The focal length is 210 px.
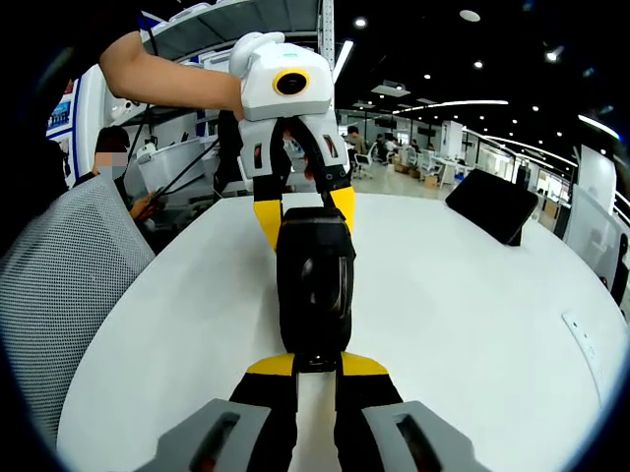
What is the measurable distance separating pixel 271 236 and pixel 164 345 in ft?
0.458

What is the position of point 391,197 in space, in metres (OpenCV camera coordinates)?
(0.203, -0.150, 0.544)

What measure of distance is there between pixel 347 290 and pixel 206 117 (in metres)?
2.730

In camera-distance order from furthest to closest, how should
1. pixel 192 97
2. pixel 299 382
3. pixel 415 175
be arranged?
pixel 415 175
pixel 192 97
pixel 299 382

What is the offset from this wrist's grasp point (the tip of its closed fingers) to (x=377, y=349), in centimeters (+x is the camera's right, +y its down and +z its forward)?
(4.2, 1.5, 2.0)

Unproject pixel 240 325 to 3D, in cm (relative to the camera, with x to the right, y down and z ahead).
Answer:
(-6.7, 6.5, 16.4)

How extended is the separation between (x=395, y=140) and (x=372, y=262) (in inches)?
239.87

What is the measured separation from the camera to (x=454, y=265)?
24.7 centimetres

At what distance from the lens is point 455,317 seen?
0.167 meters

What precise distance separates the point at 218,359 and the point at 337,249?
12.2cm

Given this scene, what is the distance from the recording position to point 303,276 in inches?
4.63

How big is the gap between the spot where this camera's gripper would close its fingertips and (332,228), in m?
0.076

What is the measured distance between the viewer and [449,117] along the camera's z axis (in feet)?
13.396

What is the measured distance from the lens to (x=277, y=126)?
0.163 m

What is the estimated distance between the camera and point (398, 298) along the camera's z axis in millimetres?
197

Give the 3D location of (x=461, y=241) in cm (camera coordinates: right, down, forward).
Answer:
(25.6, -1.7, 31.2)

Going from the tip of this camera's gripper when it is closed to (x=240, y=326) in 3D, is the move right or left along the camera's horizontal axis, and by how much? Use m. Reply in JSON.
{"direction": "left", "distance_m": 0.071}

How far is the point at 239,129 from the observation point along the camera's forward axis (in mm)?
163

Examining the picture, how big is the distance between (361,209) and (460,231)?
217mm

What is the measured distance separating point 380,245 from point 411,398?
221 mm

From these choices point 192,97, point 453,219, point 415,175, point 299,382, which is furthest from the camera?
point 415,175

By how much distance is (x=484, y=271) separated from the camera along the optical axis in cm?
22.9

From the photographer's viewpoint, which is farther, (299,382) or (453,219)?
(453,219)

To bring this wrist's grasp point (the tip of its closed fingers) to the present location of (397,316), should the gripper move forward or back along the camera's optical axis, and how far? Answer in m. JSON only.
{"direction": "forward", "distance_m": 0.050}

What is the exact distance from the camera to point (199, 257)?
26.1 centimetres

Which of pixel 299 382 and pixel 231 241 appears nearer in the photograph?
pixel 299 382

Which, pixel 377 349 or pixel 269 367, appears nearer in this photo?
pixel 269 367
